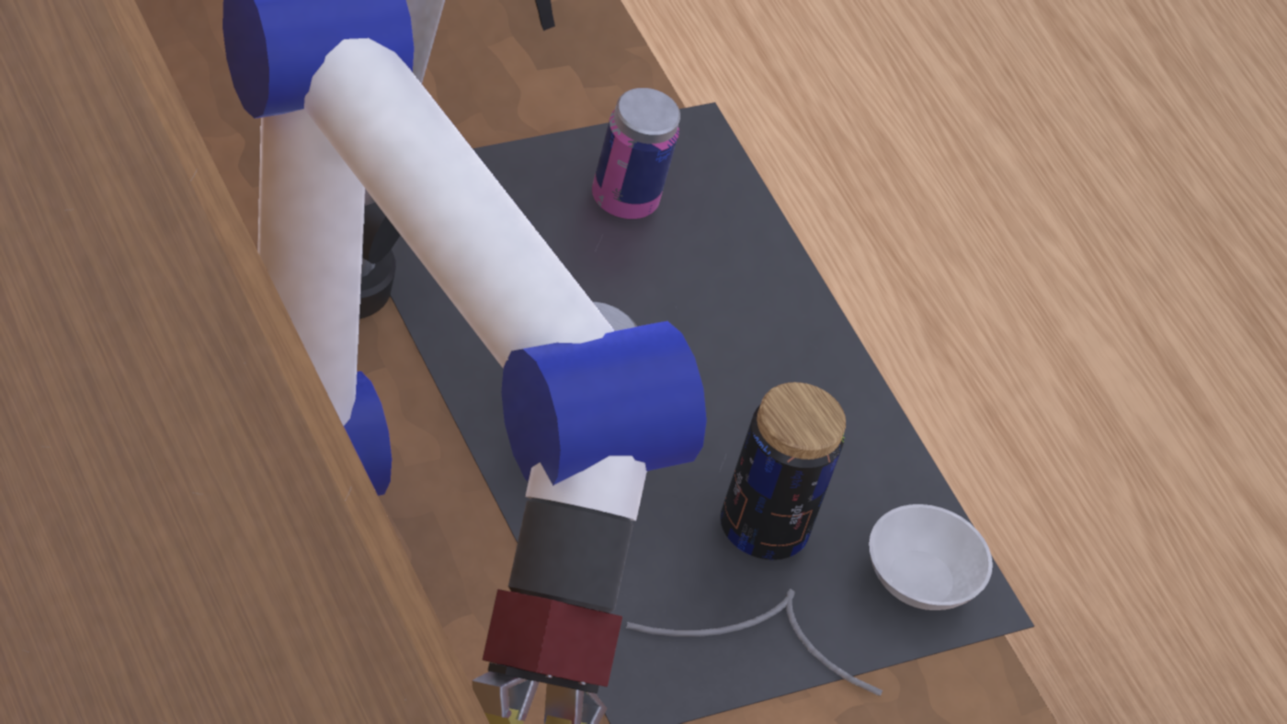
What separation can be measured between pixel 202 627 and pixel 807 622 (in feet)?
1.96

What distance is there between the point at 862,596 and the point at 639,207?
1.386 feet

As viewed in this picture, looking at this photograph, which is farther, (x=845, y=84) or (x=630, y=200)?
(x=845, y=84)

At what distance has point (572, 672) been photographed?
2261 millimetres

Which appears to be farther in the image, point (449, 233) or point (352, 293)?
point (352, 293)

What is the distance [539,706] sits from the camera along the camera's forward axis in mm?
2613

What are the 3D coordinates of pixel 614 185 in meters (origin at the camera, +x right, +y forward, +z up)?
(-0.025, 2.935, 0.151)

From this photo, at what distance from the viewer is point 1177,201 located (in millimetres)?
4457

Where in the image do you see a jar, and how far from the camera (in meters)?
[783, 471], 2.660 meters

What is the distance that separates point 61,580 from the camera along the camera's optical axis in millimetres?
2616

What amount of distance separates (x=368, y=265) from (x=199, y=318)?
655 mm

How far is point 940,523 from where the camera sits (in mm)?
2777

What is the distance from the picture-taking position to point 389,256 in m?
2.84

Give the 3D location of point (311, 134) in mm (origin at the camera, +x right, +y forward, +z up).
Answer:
(-233, 2401, 159)

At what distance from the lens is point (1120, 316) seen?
169.25 inches

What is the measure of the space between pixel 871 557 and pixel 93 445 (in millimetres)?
644

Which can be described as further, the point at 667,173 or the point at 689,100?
the point at 689,100

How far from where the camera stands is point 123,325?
7.607 ft
